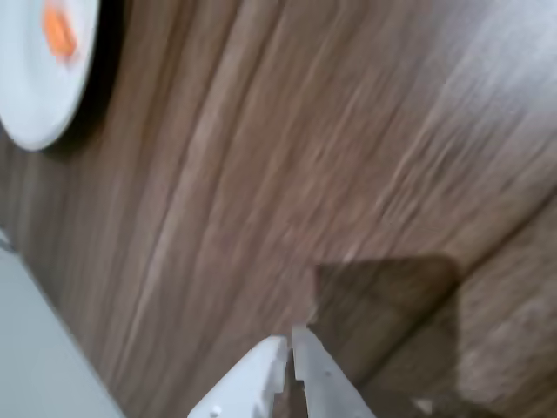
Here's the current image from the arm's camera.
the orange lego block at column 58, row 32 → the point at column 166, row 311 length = 9 inches
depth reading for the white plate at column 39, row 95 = 11 inches
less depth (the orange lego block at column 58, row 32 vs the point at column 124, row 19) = the point at column 124, row 19
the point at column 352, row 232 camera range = 5 inches
